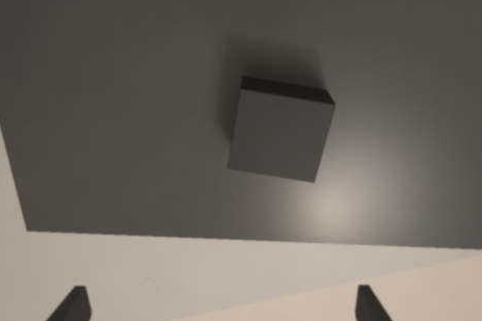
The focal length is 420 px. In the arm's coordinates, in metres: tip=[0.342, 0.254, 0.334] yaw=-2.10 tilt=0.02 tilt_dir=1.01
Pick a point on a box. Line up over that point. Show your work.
Box: pixel (280, 129)
Going straight down, the gripper lands at: (247, 76)
Error right in the picture ~ 0.033 m
Error up in the picture ~ -0.038 m
Picture right, in the arm's axes = (cos(yaw), sin(yaw)) = (cos(-2.10), sin(-2.10)) = (-0.505, -0.863)
Picture up, in the arm's axes = (-sin(yaw), cos(yaw)) = (0.863, -0.505)
Move = error right * picture right + error up * picture up = 0.033 * (-0.505, -0.863) + (-0.038) * (0.863, -0.505) = (-0.049, -0.009) m
Goal = tip + move = (0.342, 0.254) + (-0.049, -0.009) = (0.293, 0.245) m
Length of the move = sqrt((-0.049)**2 + (-0.009)**2) = 0.050 m
Lined up to begin with (within 0.02 m)? 0.050 >= 0.02, so no
